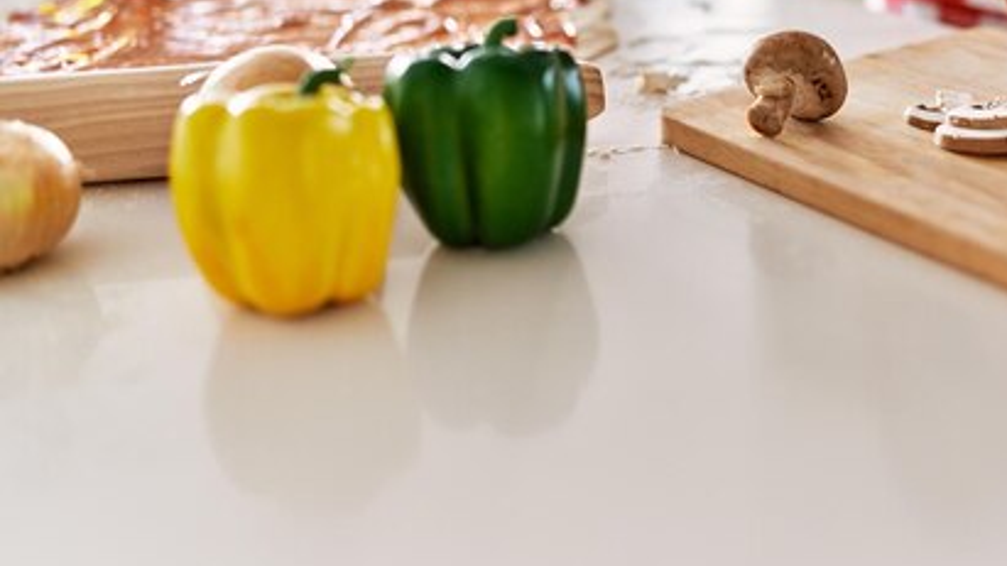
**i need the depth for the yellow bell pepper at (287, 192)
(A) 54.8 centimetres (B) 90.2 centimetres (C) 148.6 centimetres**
(B)

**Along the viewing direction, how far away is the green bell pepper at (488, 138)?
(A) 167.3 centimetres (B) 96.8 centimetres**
(B)

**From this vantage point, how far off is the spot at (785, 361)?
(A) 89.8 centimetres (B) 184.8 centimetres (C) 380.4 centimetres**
(A)

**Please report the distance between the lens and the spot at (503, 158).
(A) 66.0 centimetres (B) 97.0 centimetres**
(B)

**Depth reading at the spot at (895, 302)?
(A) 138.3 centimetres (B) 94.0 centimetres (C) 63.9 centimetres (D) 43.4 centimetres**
(B)

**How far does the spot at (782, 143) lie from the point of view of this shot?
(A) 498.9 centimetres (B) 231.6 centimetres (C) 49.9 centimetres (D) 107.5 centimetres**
(D)

